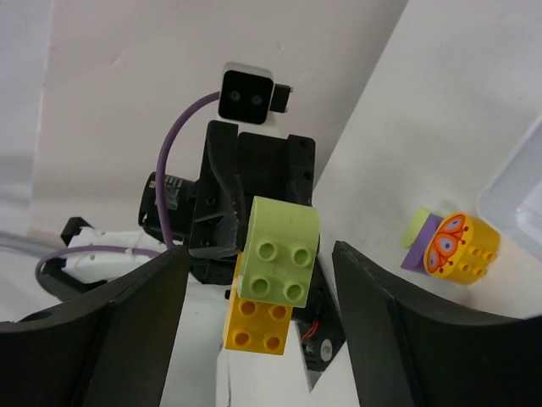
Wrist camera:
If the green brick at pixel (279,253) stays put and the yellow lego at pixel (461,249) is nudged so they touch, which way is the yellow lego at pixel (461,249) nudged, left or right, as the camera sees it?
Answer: left
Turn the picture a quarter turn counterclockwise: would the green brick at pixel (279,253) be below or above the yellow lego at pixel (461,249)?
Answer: below
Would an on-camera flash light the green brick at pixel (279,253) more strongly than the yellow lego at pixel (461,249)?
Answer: yes
